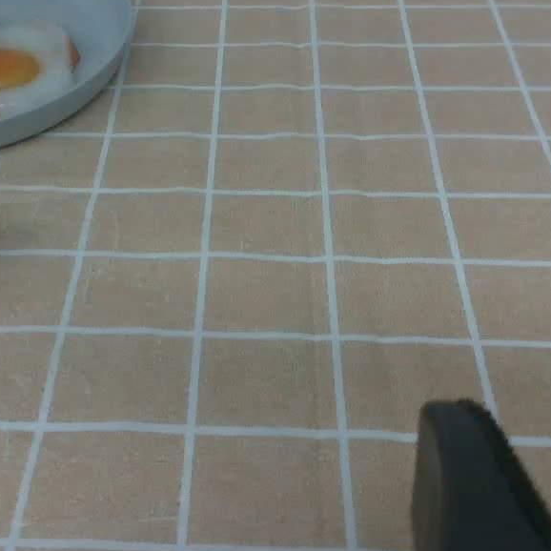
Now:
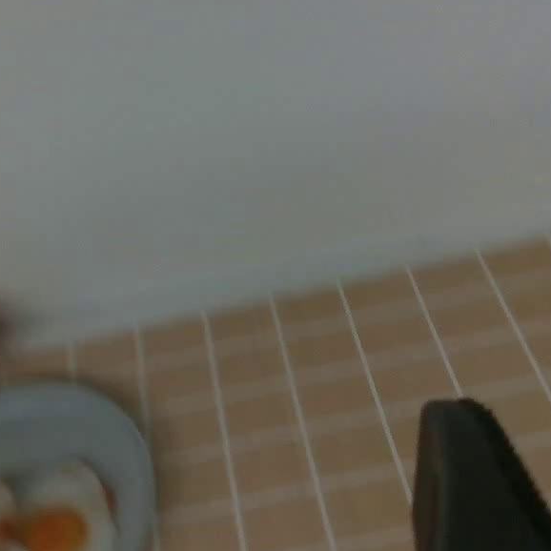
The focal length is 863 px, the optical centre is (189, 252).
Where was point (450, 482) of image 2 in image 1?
on the gripper
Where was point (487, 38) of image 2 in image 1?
out of view
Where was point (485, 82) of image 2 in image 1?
out of view
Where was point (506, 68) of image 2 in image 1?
out of view
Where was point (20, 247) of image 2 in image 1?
out of view
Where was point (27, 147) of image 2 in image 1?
out of view
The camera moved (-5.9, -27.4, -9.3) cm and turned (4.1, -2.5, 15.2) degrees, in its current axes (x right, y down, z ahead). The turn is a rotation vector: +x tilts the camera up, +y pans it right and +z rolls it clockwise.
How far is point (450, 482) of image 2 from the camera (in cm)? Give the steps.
In image 1: it moves with the camera, so can't triangulate
Depth by eye ~ 9.4 cm
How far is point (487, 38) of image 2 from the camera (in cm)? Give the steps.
In image 1: out of view, so can't triangulate
Depth by eye ~ 53.9 cm
